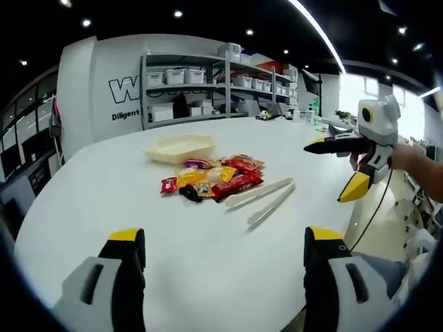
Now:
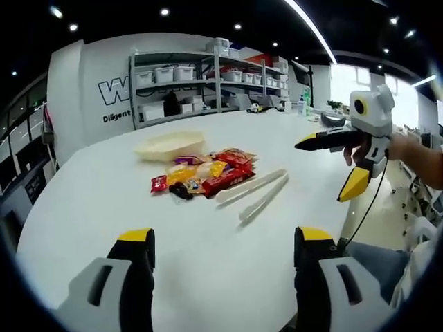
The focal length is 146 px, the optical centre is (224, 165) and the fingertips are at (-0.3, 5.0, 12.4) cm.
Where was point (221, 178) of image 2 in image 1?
[230, 184]
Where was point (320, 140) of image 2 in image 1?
[328, 144]
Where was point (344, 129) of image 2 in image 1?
[351, 136]
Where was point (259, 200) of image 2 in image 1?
[266, 206]
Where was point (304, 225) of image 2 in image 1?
[314, 226]
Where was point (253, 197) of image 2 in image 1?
[261, 203]
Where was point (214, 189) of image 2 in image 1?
[224, 193]
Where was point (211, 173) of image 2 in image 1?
[221, 178]
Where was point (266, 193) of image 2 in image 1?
[273, 199]
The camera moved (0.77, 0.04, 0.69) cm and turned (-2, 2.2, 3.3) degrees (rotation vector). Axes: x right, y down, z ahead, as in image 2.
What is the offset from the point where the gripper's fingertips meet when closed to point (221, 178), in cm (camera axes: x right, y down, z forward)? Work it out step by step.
Match in image 1: (230, 184)
Lens distortion: small
With the camera's turn undone = (230, 184) rotated by (2, -2.2, -3.3) degrees = (225, 179)
Disparity in x = 225 - 221 = 4 px, too small to triangulate
Depth: about 23.4 cm
Right of the camera = (x - centre x) * depth / focal length = (221 - 224) * 23.4 / 146 = -0.5 cm
Down from the camera = (y - centre y) * depth / focal length = (178 - 165) * 23.4 / 146 = 2.1 cm
From the fingertips = (right, down, depth) - fingertips = (-0.5, 2.1, 23.4) - (-0.3, 5.0, 12.4) = (-0.2, -2.9, 11.0) cm
If I closed now, would that point be between the fingertips? no
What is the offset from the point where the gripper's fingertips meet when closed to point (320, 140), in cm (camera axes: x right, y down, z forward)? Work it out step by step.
Match in image 1: (328, 144)
Lens distortion: too large to triangulate
Depth: about 22.0 cm
Right of the camera: about 17.3 cm
Down from the camera: about -4.6 cm
From the fingertips = (right, down, depth) - fingertips = (17.3, -4.6, 22.0) - (-0.3, 5.0, 12.4) = (17.6, -9.6, 9.6) cm
If I closed now, would that point be between the fingertips? no
